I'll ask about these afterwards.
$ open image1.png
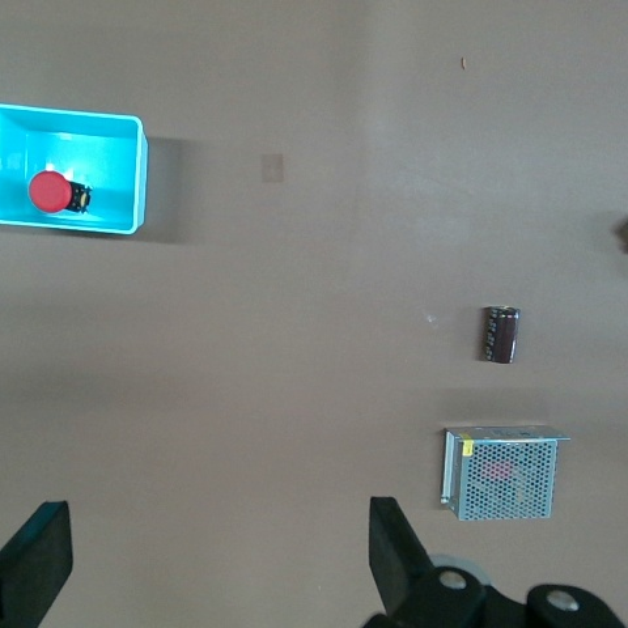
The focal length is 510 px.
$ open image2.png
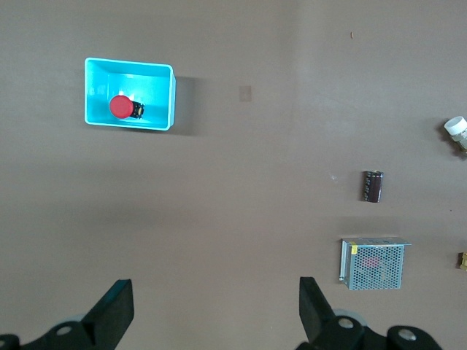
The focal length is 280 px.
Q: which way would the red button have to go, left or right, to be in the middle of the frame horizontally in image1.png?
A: right
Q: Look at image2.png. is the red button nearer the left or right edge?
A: left
